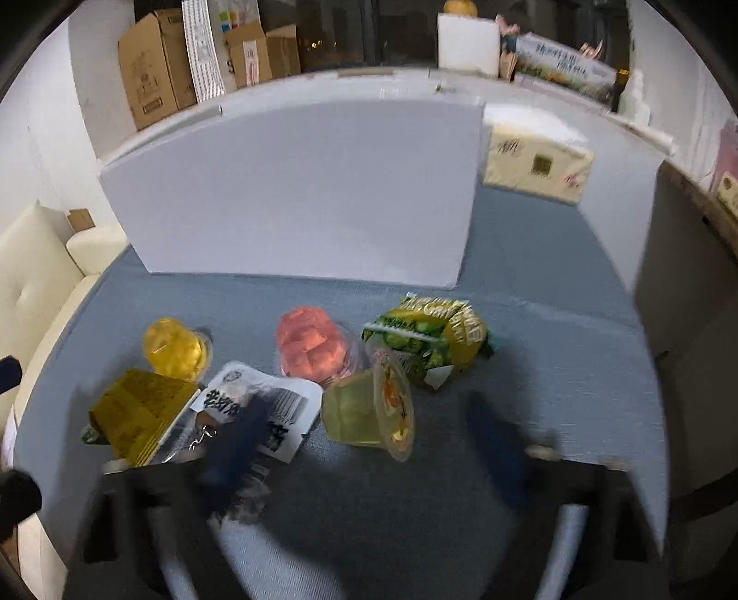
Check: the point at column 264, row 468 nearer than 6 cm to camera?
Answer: No
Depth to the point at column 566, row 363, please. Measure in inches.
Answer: 5.5 in
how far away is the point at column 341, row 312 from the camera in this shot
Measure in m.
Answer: 0.174 m
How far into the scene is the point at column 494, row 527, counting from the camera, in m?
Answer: 0.092 m
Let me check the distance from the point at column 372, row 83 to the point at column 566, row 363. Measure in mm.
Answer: 315 mm
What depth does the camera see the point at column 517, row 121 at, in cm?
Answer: 21.3 cm
